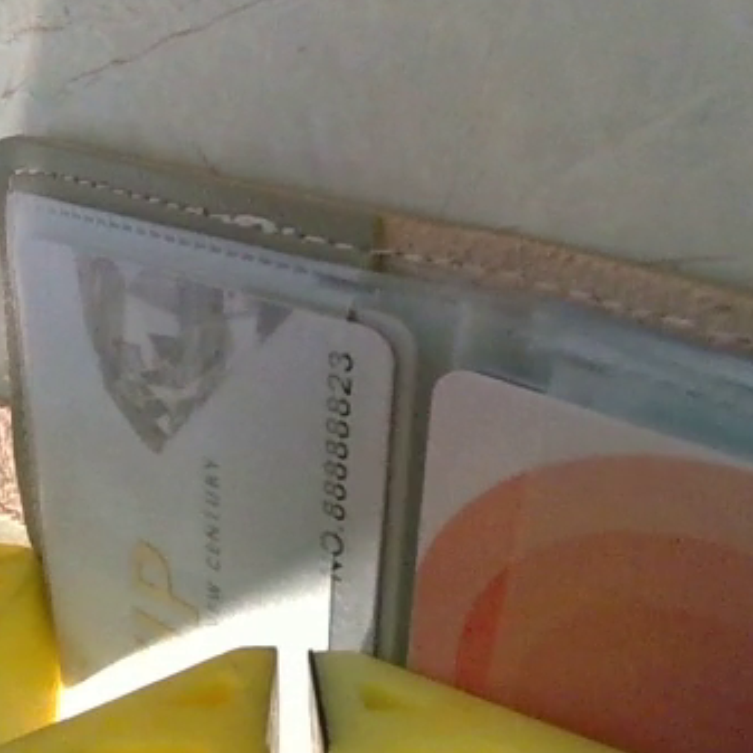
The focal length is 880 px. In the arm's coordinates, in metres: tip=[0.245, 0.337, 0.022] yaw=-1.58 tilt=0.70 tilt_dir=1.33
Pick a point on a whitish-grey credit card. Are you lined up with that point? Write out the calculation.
Whitish-grey credit card: at (206, 421)
Where the gripper would land if it went straight down: (336, 661)
Error right in the image ≈ -0.017 m
Error up in the image ≈ 0.025 m
Image right, in the arm's axes = (cos(yaw), sin(yaw)) = (cos(-1.58), sin(-1.58)) = (-0.009, -1.000)
Image up, in the arm's axes = (-sin(yaw), cos(yaw)) = (1.000, -0.009)
Move = error right × image right + error up × image up = -0.017 × (-0.009, -1.000) + 0.025 × (1.000, -0.009) = (0.025, 0.017) m
New position = tip + move = (0.245, 0.337) + (0.025, 0.017) = (0.270, 0.354) m
Length of the move = √(0.025² + 0.017²) = 0.030 m
Lined up (within 0.02 m)? 0.030 ≥ 0.02, so no
